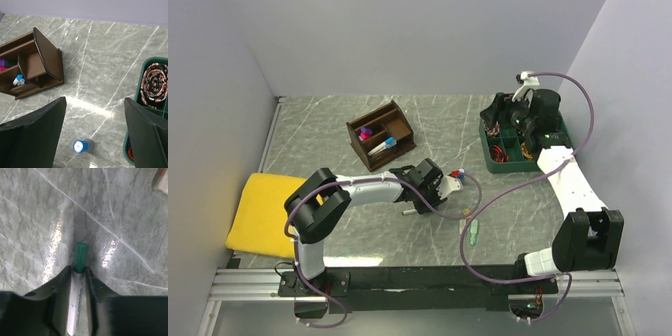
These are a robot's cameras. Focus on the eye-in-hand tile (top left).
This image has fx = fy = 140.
Determine whether the pink marker at x=1, y=68 is within 770 millimeters of the end-effector fingertips.
(a) Yes
(b) No
-> a
how far away is the rolled patterned coil at x=156, y=82 from the camera in this shot
(a) 238 millimeters
(b) 348 millimeters
(c) 162 millimeters
(d) 508 millimeters
-> b
Can you tell me the distance from the gripper's fingers to the small blue-capped cylinder at x=79, y=146?
(a) 54 millimeters
(b) 107 millimeters
(c) 214 millimeters
-> c
What's the left-right separation from the fingertips to the rolled patterned coil at x=156, y=82?
(a) left 149 millimeters
(b) right 149 millimeters
-> b
